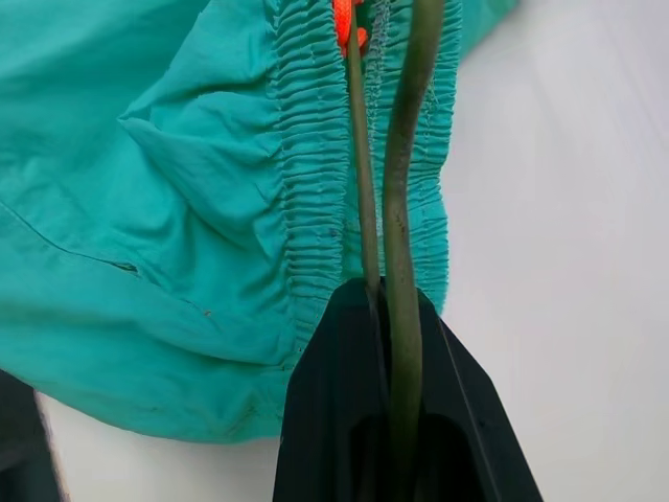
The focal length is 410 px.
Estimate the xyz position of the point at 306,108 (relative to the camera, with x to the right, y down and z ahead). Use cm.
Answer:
(-0.6, -3.5, 10.2)

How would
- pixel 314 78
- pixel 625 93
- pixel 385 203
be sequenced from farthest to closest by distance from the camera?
pixel 625 93, pixel 314 78, pixel 385 203

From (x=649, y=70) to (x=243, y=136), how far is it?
300 mm

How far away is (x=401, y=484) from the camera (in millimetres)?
61

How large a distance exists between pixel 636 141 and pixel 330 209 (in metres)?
0.245

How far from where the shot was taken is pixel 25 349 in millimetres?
112

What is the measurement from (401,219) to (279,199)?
0.165 feet

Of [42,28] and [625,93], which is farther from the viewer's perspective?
[625,93]

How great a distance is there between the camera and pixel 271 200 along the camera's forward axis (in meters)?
0.110

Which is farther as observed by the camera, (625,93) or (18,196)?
(625,93)

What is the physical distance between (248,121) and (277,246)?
3.3 centimetres

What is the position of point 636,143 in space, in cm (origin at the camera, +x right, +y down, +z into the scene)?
(18.8, -6.6, 25.2)

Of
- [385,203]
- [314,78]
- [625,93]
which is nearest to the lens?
[385,203]

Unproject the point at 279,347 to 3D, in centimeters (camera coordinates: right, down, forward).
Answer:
(-1.3, 2.5, 10.9)

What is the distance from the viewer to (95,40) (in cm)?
12.8

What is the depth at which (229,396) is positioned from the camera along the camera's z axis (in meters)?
0.107

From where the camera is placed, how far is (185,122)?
0.369 feet

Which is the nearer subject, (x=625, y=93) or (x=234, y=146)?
(x=234, y=146)

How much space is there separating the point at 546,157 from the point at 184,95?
188 millimetres

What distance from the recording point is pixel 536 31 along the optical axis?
0.772ft

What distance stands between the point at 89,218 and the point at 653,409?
10.84 inches

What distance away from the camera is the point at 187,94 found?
114 millimetres

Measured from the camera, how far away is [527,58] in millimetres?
228
